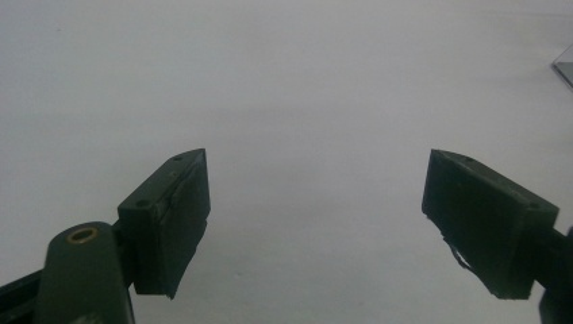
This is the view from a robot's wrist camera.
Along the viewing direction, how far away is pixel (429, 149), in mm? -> Approximately 175 millimetres.
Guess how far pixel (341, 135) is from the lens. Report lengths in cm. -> Estimated at 17.1 centimetres.
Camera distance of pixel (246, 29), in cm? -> It's 21.2 centimetres away.
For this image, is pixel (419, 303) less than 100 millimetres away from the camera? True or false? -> False
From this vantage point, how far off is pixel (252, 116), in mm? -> Around 170 millimetres.
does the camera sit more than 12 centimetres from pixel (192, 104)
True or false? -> True
